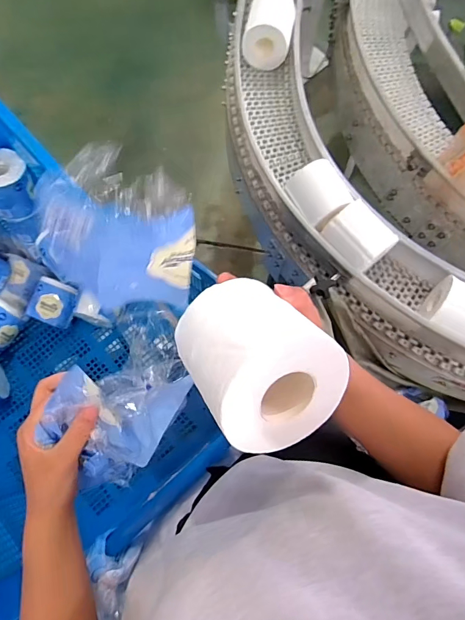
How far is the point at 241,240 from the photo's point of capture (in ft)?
5.90

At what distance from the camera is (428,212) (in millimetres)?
895

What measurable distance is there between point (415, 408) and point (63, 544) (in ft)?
1.24

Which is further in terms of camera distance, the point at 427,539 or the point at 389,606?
the point at 427,539

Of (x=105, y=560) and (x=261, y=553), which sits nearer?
(x=261, y=553)

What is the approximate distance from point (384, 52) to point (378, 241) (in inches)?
22.78

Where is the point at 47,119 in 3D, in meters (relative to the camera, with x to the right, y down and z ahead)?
(-0.924, -0.939, 1.948)

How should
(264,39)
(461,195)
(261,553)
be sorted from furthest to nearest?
(264,39)
(461,195)
(261,553)

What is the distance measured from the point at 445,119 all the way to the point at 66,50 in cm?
214.7

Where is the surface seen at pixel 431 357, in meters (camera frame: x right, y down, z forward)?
(0.395, 0.096, 0.762)

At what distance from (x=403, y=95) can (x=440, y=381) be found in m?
0.67

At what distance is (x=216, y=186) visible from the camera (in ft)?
6.42

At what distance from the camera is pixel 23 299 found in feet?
3.14

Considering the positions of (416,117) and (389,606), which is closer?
(389,606)

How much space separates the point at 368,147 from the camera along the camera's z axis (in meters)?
0.97

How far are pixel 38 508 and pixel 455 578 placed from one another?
32.9 centimetres

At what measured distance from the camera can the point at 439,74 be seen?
98.5 cm

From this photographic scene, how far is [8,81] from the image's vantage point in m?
2.15

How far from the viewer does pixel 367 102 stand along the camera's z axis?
3.055ft

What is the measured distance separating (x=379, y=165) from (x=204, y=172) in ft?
3.91

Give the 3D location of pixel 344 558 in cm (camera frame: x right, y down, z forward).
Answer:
(7.3, 16.2, 24.0)

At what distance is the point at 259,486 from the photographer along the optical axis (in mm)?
363

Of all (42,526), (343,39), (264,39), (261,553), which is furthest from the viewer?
(343,39)
